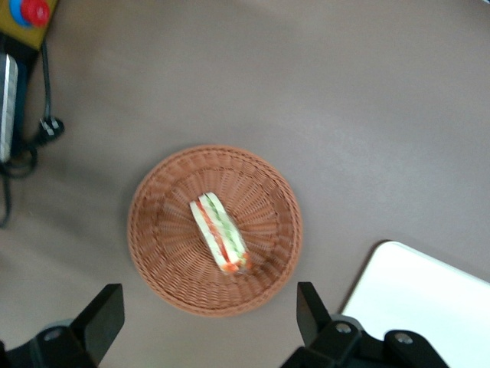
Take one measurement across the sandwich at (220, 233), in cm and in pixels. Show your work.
True size ≈ 5.1 cm
Endpoints: (206, 241), (235, 226)
Size in the image = √((235 − 206)² + (241 − 226)²) = 33 px
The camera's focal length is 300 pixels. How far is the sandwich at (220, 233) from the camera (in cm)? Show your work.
Depth = focal length × true size / size in the image = 300 × 5.1 / 33 = 46.4 cm
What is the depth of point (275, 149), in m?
0.538
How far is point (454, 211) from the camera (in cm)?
55.1
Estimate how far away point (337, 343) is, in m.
0.098
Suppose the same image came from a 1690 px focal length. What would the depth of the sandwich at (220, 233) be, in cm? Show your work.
Depth = focal length × true size / size in the image = 1690 × 5.1 / 33 = 261.2 cm
